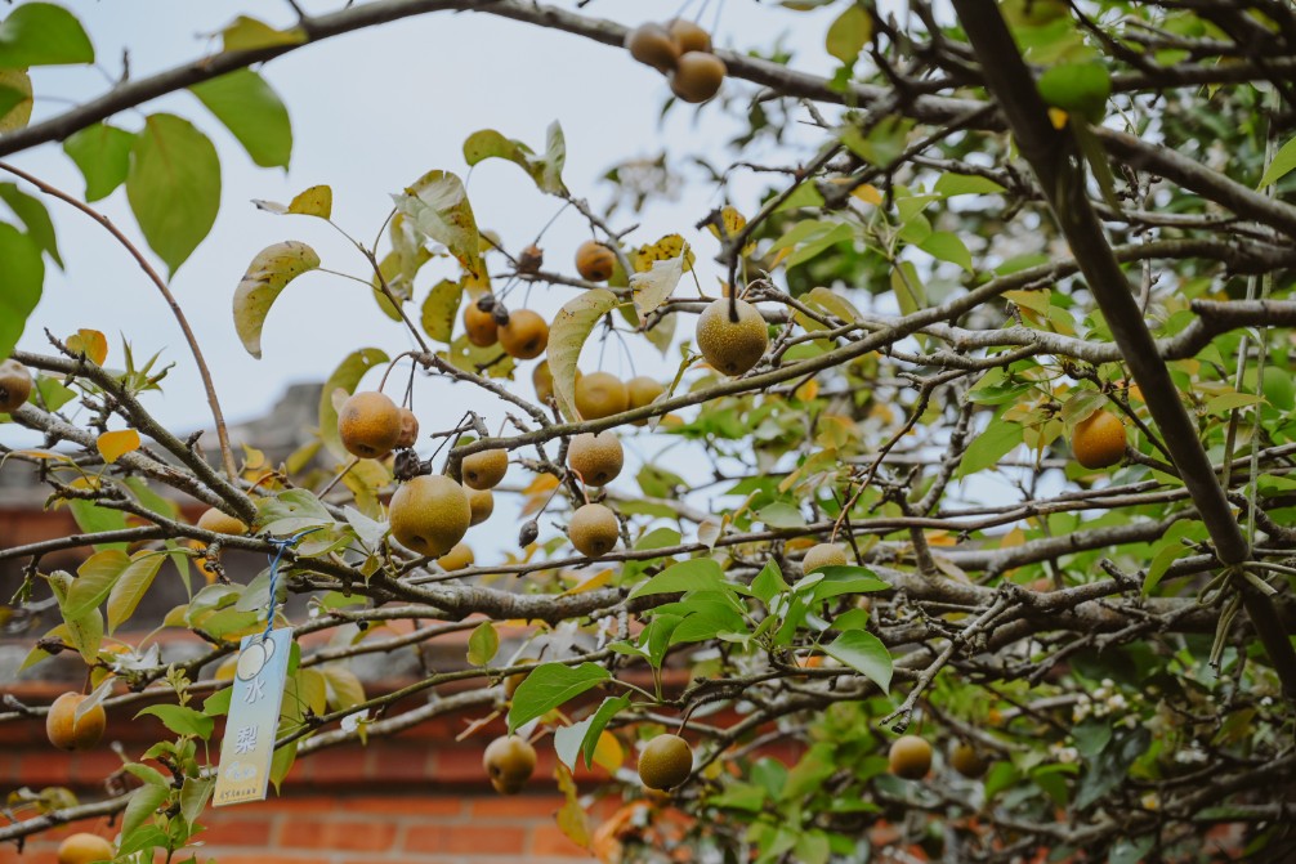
Q: What distance is the hanging paper tag @ (253, 717) from the camera at in centimetres? No need to be exact.
A: Its depth is about 98 cm.
Q: What would you say the width of the green leaf @ (174, 187) is in centimetres? No need to be exact.
A: Best guess: 5 cm.
Q: Grasp planning: width of the hanging paper tag @ (253, 717) in centimetres? No need to be exact.
A: Somewhere near 3 cm.
Q: Quick question, how long is the hanging paper tag @ (253, 717) in centimetres? No need to be exact.
A: 12 cm or so.
Q: How long is the green leaf @ (174, 187) in centimetres? No need to be exact.
A: I'd say 8 cm.
Q: Identify whichever of the green leaf @ (174, 187) and the wilted leaf @ (575, 341) lies farther from the camera.
A: My answer is the wilted leaf.
